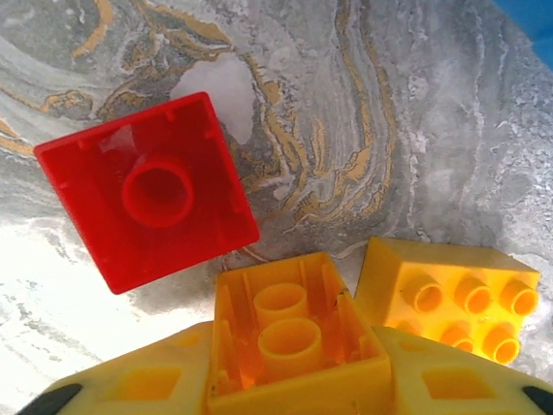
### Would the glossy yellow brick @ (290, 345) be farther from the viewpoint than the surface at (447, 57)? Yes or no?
no

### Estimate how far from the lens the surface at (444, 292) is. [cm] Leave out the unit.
10.0

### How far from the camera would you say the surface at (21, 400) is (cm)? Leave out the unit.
10.5

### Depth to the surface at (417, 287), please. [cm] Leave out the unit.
9.5

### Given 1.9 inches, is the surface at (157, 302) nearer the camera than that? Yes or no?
no

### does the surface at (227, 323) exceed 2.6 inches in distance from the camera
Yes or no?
yes

